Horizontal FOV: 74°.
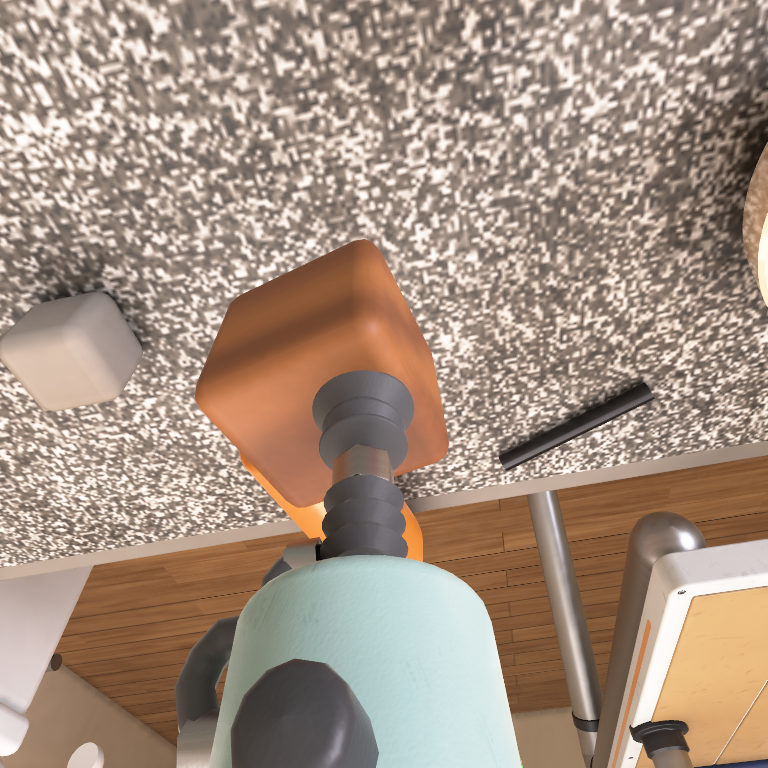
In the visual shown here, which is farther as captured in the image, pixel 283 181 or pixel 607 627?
pixel 607 627

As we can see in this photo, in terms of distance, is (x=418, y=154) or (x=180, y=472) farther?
(x=180, y=472)

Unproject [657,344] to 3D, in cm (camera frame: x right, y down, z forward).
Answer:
(15.8, -2.3, 29.1)

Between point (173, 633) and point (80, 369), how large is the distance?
2461 millimetres

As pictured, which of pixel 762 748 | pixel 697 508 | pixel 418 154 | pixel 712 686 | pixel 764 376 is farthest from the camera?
pixel 697 508

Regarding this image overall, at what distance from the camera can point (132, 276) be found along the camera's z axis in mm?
252

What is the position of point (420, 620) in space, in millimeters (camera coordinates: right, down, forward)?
(5, 30, 63)

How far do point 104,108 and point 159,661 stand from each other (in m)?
2.818

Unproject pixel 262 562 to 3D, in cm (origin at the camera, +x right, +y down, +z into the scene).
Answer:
(-47.1, 69.2, 195.9)

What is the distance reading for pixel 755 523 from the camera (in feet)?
6.366

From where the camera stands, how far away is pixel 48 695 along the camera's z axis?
229.3 centimetres

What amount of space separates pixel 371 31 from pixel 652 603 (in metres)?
0.395

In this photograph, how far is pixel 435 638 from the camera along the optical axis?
62 mm

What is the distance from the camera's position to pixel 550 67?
0.204 metres

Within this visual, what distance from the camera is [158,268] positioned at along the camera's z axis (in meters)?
0.250

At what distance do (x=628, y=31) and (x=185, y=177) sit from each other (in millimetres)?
191

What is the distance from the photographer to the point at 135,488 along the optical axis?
0.347 m

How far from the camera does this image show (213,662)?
0.264 feet

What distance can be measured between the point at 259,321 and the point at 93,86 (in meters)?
0.148

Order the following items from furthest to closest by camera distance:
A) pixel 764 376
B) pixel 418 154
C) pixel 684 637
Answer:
1. pixel 684 637
2. pixel 764 376
3. pixel 418 154

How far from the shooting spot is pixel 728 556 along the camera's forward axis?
1.095 ft

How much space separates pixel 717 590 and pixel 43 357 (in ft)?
1.349

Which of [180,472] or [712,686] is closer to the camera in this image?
[180,472]
